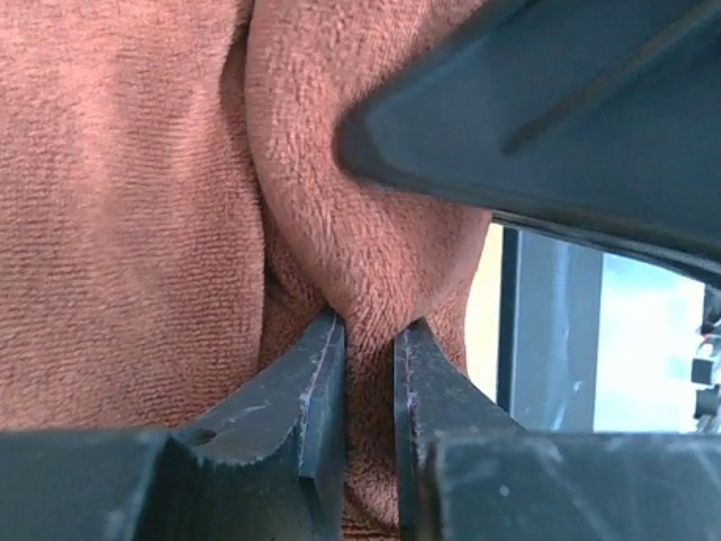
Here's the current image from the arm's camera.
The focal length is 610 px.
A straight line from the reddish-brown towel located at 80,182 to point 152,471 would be 9 cm long.
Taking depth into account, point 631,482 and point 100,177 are 11 cm apart.
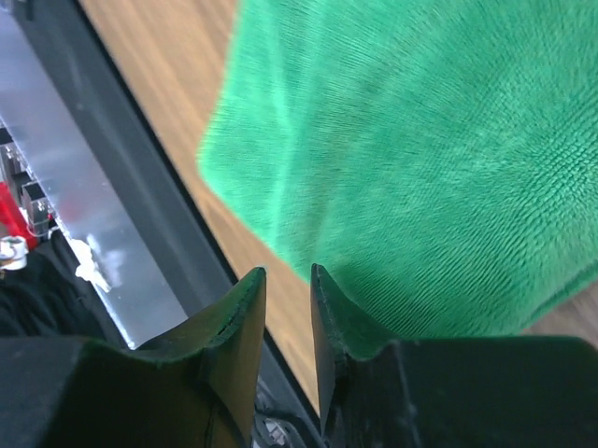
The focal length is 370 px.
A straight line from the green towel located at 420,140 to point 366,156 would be 2 cm long.
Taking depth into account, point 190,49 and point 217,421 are 18 cm apart.
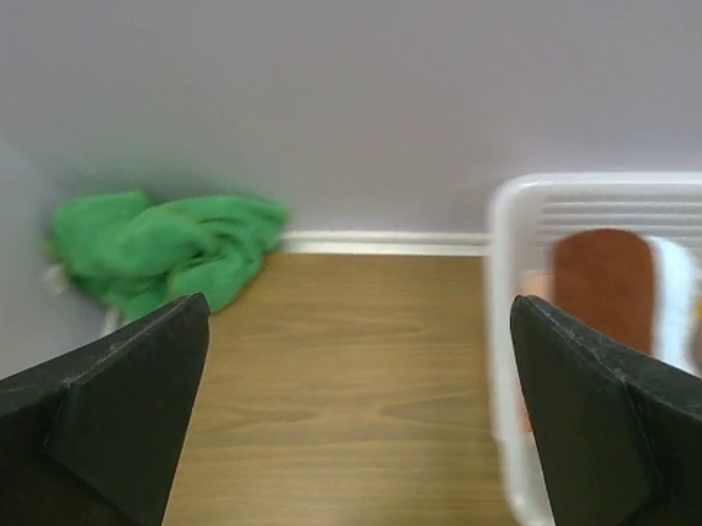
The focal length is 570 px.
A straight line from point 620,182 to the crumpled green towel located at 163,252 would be 37 cm long.
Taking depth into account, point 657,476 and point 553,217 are 41 cm apart.
